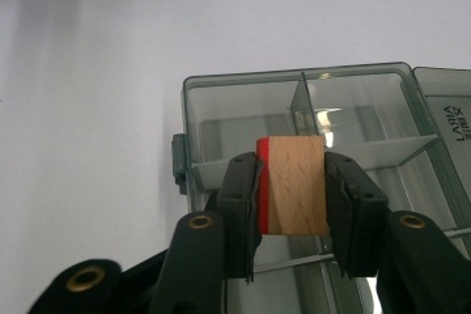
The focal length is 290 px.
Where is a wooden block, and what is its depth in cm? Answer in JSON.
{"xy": [291, 198], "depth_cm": 8.5}
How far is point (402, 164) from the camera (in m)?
0.181
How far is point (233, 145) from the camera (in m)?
0.180
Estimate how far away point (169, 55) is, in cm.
20.3
